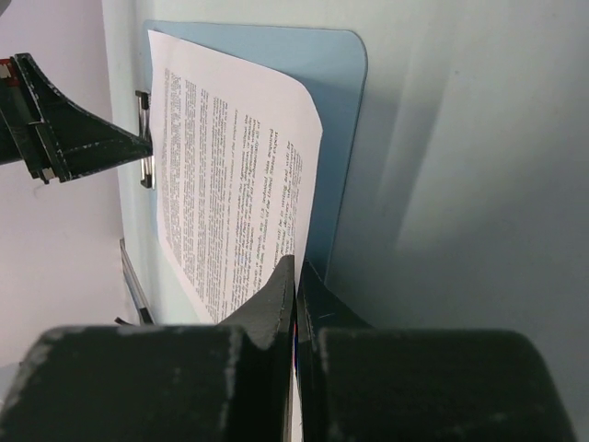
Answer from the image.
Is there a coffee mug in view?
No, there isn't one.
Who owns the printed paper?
The photo doesn't show who owns the paper, so I can't tell.
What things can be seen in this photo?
A printed sheet of paper, a flat blue board with a metal clip, a pale table, black gripper fingers and a black mechanical part at the left.
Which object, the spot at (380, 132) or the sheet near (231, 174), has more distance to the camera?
sheet near (231, 174)
